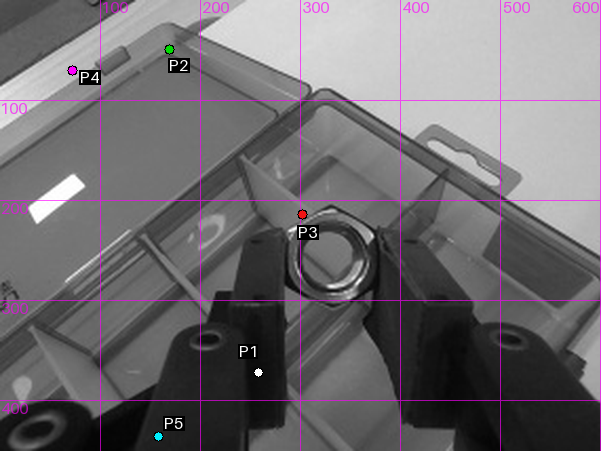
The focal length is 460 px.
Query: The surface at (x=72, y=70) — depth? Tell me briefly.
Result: It's about 31.8 cm away.
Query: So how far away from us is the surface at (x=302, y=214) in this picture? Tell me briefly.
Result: Estimated at 17.2 cm.
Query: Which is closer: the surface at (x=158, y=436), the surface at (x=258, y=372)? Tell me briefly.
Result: The surface at (x=158, y=436) is closer to the camera.
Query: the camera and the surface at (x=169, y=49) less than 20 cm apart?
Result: no
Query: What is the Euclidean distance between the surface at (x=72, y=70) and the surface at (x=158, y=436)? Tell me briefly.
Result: 33.2 cm
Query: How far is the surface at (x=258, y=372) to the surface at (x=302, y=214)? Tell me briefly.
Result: Somewhere around 10.2 cm.
